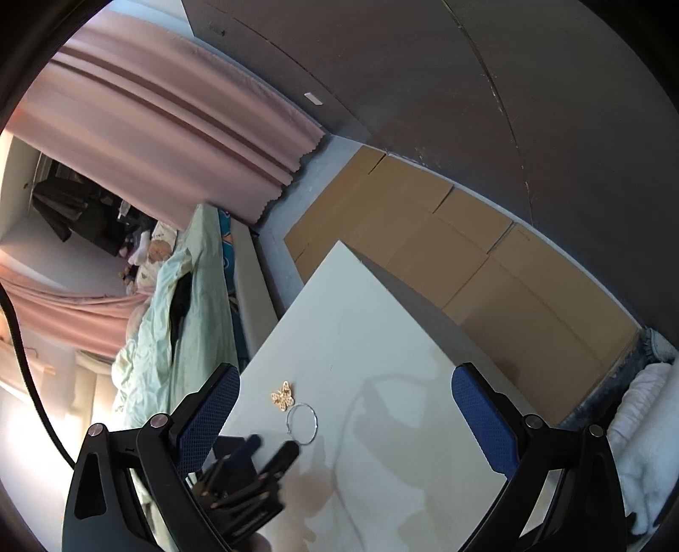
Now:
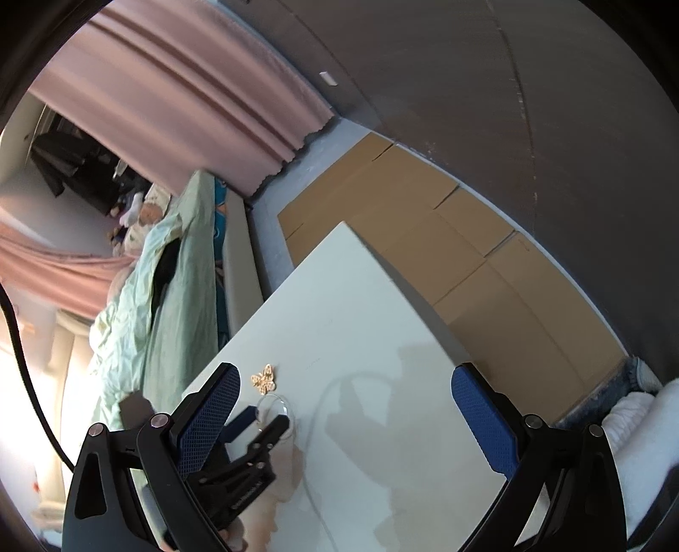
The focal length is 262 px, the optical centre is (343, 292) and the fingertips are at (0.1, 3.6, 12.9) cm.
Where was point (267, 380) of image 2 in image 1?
[286, 396]
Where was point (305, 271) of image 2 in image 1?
[311, 290]
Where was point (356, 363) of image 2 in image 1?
[370, 368]
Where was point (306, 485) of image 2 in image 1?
[339, 491]
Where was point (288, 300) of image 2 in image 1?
[299, 319]
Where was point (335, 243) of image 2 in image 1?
[336, 262]
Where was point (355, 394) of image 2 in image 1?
[379, 395]
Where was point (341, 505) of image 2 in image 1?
[373, 508]
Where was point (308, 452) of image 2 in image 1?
[339, 457]
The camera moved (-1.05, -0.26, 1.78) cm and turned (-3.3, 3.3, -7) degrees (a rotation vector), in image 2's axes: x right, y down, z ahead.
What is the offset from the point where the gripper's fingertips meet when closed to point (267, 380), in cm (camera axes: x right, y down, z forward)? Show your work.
Same point in image 1: (286, 396)
Lens distortion: small
Corrected for the turn = (286, 396) rotated by (3.3, -3.3, 7) degrees = (260, 372)
Disparity in y = 372 - 380 = -8 px, too small to triangulate
Depth by eye: about 28.0 cm
Right of the camera: about -8.7 cm
Down from the camera: about 10.1 cm
Offset = (right, down, depth) - fingertips = (-8.7, 10.1, 28.0) - (0.1, 3.6, 12.9) = (-8.8, 6.5, 15.1) cm
Between the fingers? no
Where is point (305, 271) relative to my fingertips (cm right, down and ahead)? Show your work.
Same point in image 1: (311, 290)
Lens distortion: small
Corrected for the turn = (311, 290) rotated by (3.3, -3.3, 7) degrees = (297, 270)
Disparity in x = 297 - 305 = -8 px, too small to triangulate
Depth by eye: about 30.9 cm
Right of the camera = (x - centre x) * depth / focal length = (305 - 343) * 30.9 / 262 = -4.5 cm
Down from the camera = (y - centre y) * depth / focal length = (271 - 292) * 30.9 / 262 = -2.5 cm
Offset = (right, down, depth) - fingertips = (-4.5, -2.5, 30.9) - (0.1, 3.6, 12.9) = (-4.6, -6.1, 18.0) cm
Between the fingers? no
